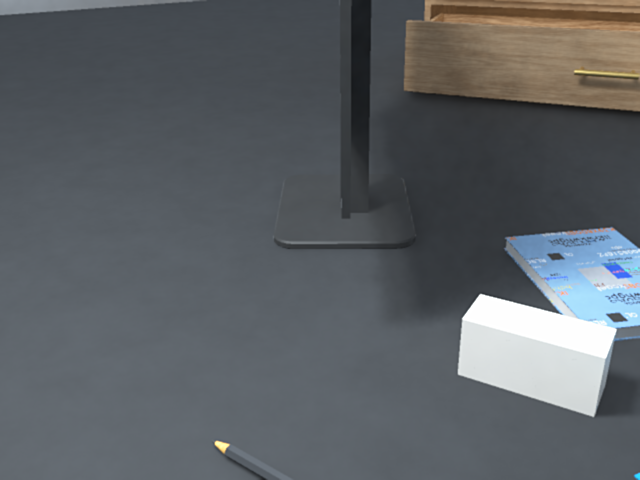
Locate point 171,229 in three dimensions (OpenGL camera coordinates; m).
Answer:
(-0.185, 0.013, -0.888)

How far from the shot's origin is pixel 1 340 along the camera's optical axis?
0.67 meters

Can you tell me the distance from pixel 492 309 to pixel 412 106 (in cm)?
82.4

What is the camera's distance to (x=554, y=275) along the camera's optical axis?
2.420 ft

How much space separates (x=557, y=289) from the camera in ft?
2.34

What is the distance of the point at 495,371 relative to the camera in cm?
59.4

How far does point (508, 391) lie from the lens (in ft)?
1.95

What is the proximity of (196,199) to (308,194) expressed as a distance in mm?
154

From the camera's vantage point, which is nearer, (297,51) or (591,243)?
(591,243)

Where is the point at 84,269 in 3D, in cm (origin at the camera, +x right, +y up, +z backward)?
(-26.4, -3.3, -79.8)

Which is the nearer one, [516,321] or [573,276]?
[516,321]

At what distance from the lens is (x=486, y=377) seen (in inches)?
23.68

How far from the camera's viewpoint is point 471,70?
1.35 metres

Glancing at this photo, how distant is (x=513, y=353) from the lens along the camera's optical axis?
1.898ft

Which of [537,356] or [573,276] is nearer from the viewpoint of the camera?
[537,356]

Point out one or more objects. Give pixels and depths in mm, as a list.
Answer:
- block [536, 353]: 567 mm

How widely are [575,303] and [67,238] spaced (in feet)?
1.93

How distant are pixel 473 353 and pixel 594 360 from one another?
0.320ft
